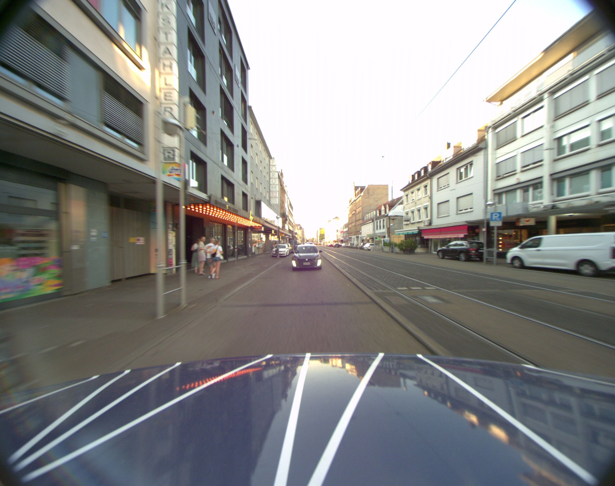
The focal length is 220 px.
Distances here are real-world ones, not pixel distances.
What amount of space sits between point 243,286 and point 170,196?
4552 millimetres

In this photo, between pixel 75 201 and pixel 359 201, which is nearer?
pixel 75 201

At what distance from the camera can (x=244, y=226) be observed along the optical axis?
22012mm

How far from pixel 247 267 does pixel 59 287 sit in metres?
9.65

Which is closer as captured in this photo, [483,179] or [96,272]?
[96,272]

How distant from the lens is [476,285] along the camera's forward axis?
7698mm

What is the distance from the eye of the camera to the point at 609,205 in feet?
34.6

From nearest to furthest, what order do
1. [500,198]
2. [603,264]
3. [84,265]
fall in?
[84,265], [603,264], [500,198]

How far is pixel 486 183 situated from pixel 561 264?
1247 centimetres

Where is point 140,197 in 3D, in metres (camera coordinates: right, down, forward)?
(-6.90, -1.98, 8.86)

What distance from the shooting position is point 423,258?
21257 millimetres

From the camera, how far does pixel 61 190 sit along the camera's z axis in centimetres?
575

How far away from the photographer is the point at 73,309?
5.37 m

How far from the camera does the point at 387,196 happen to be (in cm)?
6717

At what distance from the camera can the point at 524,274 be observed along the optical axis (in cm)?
1096

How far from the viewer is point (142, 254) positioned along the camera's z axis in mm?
9608

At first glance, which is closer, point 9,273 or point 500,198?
point 9,273

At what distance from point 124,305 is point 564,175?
23879 mm

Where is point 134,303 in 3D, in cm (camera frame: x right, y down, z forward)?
(-483, 161, 599)

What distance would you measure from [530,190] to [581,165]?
10.6ft

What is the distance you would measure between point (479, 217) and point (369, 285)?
64.3ft

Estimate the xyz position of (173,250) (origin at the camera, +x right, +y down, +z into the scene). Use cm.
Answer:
(-654, 25, 1040)

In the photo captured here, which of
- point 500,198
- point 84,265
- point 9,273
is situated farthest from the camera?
point 500,198
